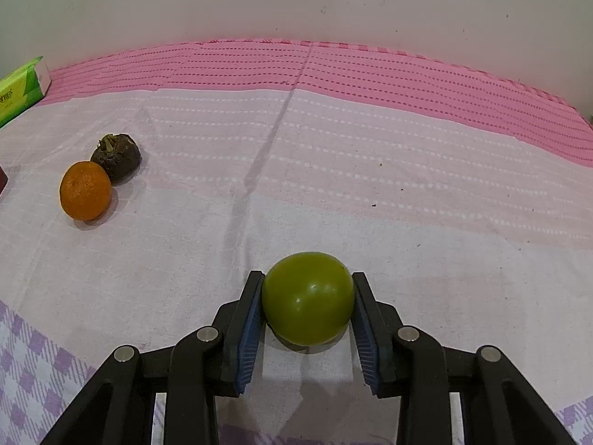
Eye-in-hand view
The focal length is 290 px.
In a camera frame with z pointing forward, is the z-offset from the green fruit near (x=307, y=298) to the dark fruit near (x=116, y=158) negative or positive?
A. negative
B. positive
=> B
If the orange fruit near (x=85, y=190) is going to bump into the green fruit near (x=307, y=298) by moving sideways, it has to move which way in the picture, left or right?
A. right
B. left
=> A
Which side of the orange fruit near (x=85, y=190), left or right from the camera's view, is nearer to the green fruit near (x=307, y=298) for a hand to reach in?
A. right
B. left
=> A
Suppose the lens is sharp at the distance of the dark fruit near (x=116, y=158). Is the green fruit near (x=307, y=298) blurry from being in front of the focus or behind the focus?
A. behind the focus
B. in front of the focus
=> B
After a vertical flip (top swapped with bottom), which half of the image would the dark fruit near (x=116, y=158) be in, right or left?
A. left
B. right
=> A
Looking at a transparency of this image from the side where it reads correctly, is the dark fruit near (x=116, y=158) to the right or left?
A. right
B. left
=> B
